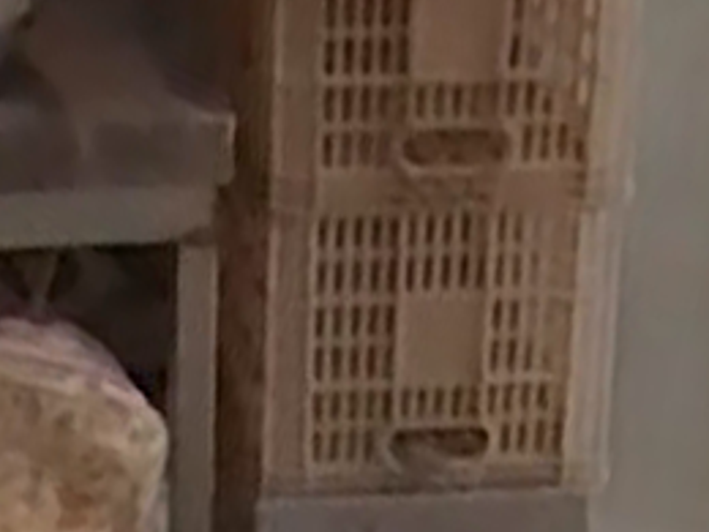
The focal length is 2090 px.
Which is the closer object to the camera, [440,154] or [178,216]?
[178,216]

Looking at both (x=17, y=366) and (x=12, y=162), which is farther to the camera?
(x=17, y=366)

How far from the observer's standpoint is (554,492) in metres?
1.96

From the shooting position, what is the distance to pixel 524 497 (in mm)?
1969

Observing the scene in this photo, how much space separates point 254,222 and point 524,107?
0.857 ft

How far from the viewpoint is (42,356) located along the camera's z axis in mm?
1724

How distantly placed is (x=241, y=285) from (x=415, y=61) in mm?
293

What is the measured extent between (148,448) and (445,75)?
40.7 centimetres

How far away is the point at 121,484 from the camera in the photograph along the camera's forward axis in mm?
1673

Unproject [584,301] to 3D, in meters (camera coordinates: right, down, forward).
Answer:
(0.212, 0.032, 1.961)

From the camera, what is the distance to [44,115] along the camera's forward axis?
149.4 centimetres

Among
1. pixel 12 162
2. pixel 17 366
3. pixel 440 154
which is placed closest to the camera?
pixel 12 162

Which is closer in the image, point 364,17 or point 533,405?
point 364,17

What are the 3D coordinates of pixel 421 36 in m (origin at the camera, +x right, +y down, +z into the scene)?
(0.057, -0.196, 1.790)

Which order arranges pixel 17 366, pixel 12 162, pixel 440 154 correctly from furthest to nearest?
pixel 440 154 → pixel 17 366 → pixel 12 162

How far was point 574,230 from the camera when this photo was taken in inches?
75.34

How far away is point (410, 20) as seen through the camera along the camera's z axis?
5.700ft

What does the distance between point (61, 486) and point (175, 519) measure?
0.417ft

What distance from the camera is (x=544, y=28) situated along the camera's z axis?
1948 millimetres

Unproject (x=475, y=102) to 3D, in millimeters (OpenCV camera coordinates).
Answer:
(105, -142, 1817)

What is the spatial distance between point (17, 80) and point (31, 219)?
0.420ft

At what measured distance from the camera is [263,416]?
74.47 inches

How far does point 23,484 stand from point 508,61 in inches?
21.63
